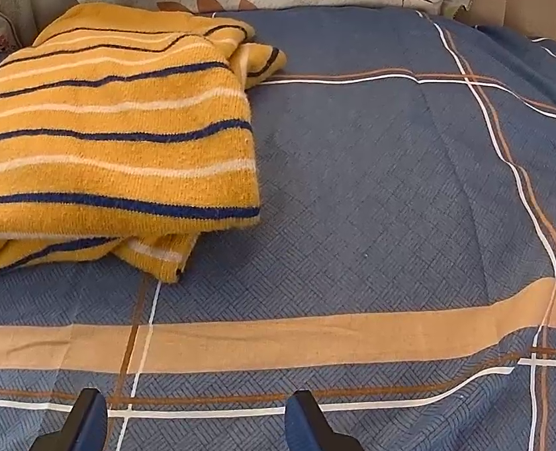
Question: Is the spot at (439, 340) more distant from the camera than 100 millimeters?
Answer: yes

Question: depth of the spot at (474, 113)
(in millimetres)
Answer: 280 millimeters

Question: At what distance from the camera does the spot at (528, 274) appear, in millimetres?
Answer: 196 millimeters

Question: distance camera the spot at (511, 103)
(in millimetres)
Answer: 290 millimeters

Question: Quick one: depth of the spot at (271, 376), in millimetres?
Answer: 171 millimeters

